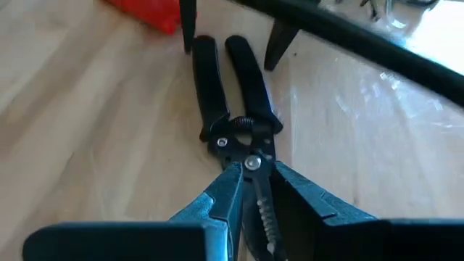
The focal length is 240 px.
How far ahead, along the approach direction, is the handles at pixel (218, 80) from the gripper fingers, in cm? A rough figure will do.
~7 centimetres.
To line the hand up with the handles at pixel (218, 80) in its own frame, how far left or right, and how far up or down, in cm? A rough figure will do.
Left by 2 centimetres; up by 3 centimetres.
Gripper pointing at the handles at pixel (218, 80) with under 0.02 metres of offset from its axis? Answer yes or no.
No.
